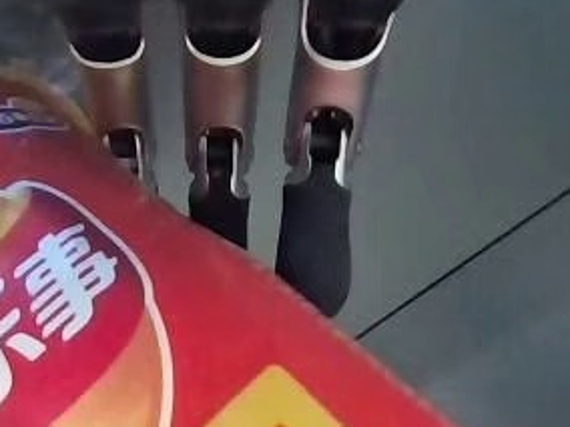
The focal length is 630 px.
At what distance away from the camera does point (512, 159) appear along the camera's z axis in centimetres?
31.9

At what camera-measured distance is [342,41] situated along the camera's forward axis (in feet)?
0.35

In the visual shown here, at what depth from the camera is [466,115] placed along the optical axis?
0.32 metres

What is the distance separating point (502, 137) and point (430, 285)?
0.287 feet

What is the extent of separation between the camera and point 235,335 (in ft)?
0.26

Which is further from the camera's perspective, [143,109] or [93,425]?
[143,109]

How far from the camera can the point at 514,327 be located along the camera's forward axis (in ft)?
1.10

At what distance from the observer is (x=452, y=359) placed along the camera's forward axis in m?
0.36

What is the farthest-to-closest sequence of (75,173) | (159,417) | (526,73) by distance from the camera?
1. (526,73)
2. (75,173)
3. (159,417)

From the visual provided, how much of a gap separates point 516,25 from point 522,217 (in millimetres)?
89

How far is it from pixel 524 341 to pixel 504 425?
0.05 m

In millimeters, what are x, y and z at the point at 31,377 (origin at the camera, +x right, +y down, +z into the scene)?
(-32, 21, 75)

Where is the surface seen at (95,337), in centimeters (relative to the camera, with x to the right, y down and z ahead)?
(-2.4, 1.6, 7.7)

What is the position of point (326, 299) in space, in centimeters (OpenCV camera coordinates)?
(0.8, 1.8, 13.0)

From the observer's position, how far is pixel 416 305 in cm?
35.9

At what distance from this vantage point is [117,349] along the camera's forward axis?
0.08 m

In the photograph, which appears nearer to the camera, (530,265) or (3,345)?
(3,345)

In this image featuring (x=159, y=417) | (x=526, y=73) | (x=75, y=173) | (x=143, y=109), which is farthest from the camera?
(x=526, y=73)

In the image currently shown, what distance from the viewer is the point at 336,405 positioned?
0.249ft

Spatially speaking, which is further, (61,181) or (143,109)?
(143,109)

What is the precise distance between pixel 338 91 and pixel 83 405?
0.07 meters

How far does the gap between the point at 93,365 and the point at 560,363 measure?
0.992ft

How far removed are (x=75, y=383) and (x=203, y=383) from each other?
1.6cm
